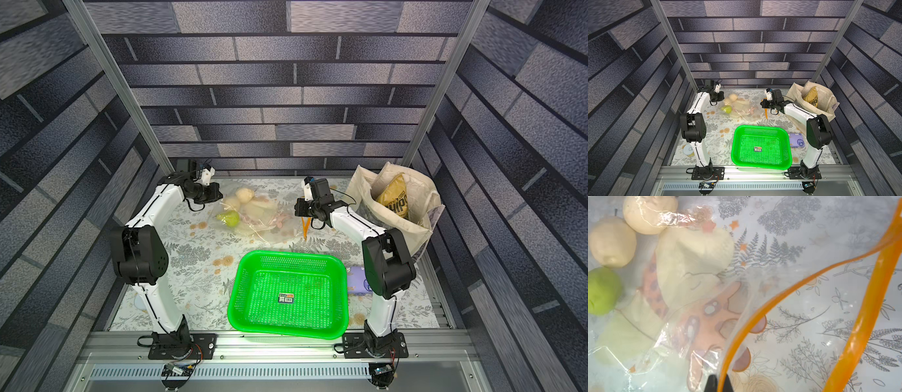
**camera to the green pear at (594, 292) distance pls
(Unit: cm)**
24.1 cm

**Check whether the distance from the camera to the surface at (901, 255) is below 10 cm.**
no

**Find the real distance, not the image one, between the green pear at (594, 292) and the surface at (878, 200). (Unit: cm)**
36.7 cm

